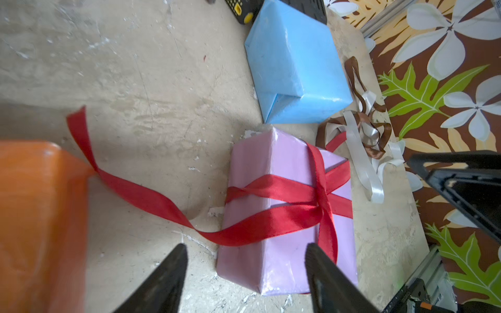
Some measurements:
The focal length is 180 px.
In the comparison of the lilac gift box at pixel (265, 265) and the smooth light blue box at pixel (303, 91), the gripper's nearest is the lilac gift box.
The red ribbon at pixel (310, 209) is positioned to the gripper's right.
Projected onto the approach axis, the distance from the fingertips to the red ribbon at pixel (310, 209) comes to 5.9 cm.
